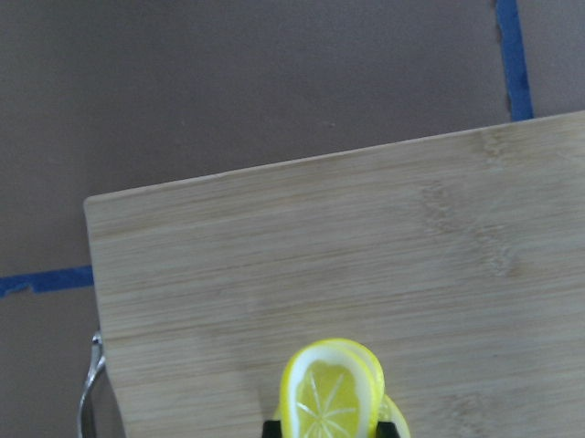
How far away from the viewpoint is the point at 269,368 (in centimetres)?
19.2

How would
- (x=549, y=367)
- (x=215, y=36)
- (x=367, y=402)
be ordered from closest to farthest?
(x=367, y=402), (x=549, y=367), (x=215, y=36)

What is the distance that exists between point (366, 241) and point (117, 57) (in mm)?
152

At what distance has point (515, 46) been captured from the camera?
0.642 ft

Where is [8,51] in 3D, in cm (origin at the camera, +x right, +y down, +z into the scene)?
(-14.5, -8.5, 21.3)

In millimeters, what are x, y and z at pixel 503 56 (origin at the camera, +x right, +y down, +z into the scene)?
(97, -75, 196)

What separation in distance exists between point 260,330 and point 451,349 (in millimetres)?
85

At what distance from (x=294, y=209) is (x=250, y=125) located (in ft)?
0.155

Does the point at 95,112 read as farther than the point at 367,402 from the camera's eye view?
Yes

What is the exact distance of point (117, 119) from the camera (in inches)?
8.22

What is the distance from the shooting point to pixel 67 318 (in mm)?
208

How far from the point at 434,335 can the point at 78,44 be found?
222 mm

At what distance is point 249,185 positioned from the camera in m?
0.195

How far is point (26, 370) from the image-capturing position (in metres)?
0.209

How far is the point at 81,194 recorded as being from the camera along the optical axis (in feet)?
0.686

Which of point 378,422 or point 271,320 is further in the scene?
point 271,320

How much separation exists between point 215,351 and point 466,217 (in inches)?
5.06

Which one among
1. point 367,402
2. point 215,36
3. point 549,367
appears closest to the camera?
point 367,402

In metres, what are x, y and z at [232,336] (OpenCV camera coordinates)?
(-0.028, 0.054, 0.193)

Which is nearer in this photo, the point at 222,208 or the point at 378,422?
the point at 378,422

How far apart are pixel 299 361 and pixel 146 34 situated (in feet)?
0.562

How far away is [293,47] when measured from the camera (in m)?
0.203

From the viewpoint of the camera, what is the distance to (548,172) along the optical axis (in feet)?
0.611
